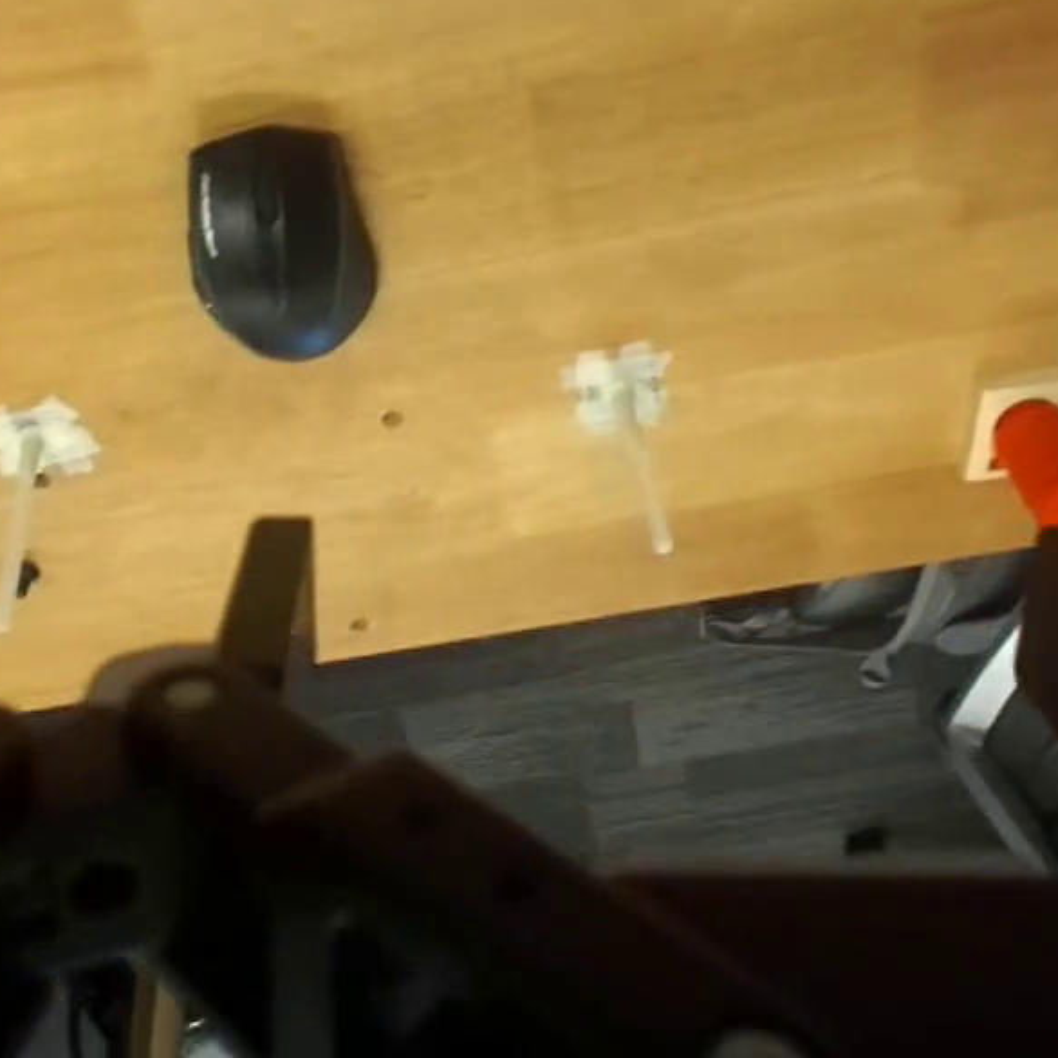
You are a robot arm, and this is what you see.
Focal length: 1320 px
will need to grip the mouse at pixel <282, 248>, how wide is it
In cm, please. Approximately 6.6 centimeters.
